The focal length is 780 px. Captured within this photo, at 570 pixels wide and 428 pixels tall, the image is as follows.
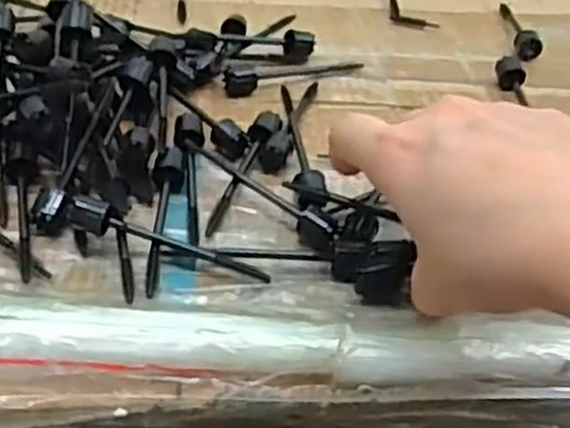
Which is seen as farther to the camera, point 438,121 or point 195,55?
point 195,55

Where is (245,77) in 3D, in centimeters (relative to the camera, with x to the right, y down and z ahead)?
(-2.2, -7.4, 43.0)

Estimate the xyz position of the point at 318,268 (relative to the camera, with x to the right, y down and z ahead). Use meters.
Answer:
(0.014, 0.024, 0.337)

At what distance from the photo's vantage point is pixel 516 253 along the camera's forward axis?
21.9cm

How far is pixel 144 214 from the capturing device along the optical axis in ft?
1.151

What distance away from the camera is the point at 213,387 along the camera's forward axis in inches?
10.81

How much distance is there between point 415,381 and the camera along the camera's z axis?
279 mm

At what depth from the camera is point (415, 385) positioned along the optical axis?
0.916 ft

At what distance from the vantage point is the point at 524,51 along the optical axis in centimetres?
50.1

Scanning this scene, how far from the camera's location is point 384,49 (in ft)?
1.631

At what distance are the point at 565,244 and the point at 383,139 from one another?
8.4cm

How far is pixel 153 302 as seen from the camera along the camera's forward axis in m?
0.302

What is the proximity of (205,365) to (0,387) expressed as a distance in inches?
2.86

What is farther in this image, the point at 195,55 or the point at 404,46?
the point at 404,46

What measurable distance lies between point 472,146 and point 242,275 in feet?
0.388

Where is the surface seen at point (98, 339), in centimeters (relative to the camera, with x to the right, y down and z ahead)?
(-6.7, 4.5, 27.1)

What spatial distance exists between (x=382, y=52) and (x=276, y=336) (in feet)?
0.877

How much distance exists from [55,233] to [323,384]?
0.138 metres

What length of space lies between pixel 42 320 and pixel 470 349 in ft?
0.515

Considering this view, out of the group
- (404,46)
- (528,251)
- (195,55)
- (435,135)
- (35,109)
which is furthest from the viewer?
(404,46)

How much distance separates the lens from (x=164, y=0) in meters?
0.528

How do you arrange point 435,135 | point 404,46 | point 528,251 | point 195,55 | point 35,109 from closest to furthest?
point 528,251
point 435,135
point 35,109
point 195,55
point 404,46
